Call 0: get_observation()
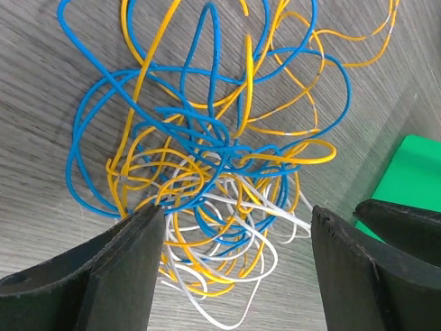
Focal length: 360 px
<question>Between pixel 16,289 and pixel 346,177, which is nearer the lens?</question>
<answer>Pixel 16,289 is in front.</answer>
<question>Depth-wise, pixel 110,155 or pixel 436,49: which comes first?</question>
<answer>Closer: pixel 110,155</answer>
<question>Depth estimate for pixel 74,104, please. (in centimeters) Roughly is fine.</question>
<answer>Somewhere near 15 cm.</answer>
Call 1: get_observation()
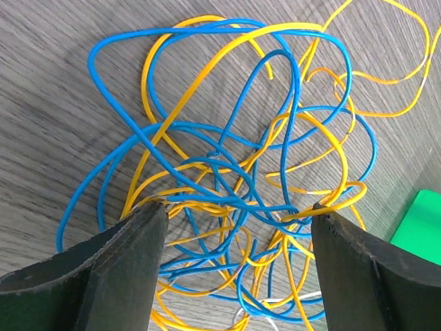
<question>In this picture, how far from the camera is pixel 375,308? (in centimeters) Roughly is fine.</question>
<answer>Approximately 8 cm.</answer>
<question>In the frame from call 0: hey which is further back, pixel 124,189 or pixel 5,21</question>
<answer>Pixel 124,189, by depth.</answer>
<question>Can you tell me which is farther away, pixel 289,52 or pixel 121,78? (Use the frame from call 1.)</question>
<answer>That would be pixel 289,52.</answer>
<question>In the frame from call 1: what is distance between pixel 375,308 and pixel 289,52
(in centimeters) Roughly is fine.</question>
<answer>Best guess: 11 cm.</answer>
